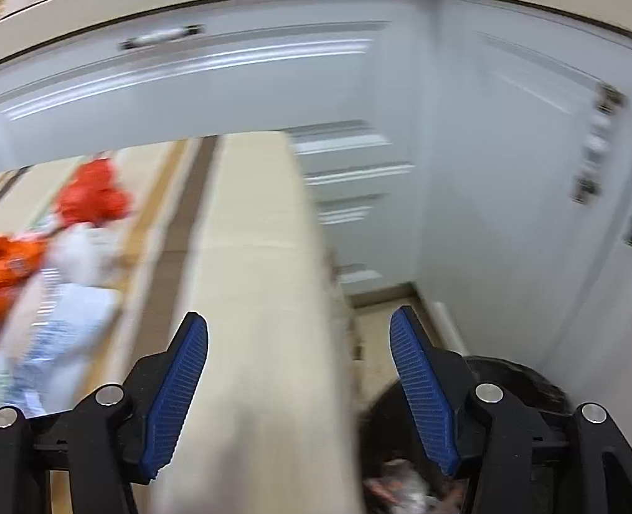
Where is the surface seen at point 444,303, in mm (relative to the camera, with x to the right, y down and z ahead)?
(258, 96, 734)

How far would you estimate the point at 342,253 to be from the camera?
2.551ft

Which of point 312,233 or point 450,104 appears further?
point 450,104

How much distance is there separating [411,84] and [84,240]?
0.541 metres

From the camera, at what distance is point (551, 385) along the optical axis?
1.248ft

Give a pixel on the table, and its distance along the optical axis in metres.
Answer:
[256, 242], 0.262 metres

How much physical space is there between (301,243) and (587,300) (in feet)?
1.053

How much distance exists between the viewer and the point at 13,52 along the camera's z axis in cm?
36.5

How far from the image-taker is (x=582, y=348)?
13.82 inches

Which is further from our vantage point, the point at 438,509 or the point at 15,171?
the point at 15,171

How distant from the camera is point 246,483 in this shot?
0.140 metres

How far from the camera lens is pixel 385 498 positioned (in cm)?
38.2

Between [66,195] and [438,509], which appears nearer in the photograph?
[66,195]

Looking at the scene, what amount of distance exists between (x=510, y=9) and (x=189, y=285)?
45.0cm

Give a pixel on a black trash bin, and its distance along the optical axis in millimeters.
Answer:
(418, 498), 385 millimeters

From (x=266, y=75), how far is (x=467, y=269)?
0.448 m

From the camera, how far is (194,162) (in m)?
0.367

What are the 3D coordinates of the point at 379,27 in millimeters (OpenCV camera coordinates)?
(100, -341, 496)

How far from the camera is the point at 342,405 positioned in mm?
181
